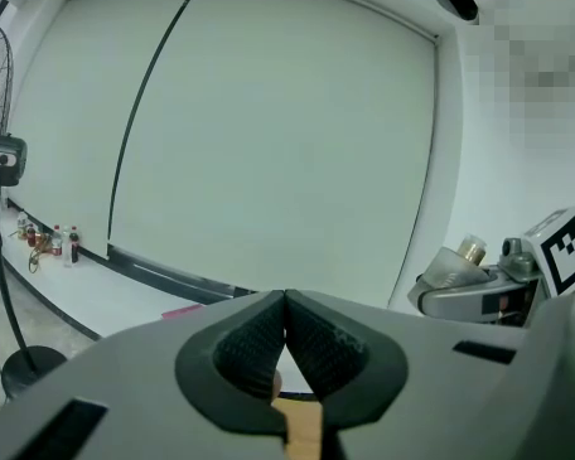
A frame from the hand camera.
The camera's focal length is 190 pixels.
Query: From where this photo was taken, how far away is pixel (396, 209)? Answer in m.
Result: 1.012 m.
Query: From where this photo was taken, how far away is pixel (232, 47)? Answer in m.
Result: 0.720 m.
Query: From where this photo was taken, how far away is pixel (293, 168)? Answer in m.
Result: 0.895 m.
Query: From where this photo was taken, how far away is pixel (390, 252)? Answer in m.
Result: 1.060 m.
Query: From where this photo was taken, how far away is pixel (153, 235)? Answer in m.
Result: 0.882 m.
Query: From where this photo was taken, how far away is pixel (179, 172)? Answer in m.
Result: 0.835 m.
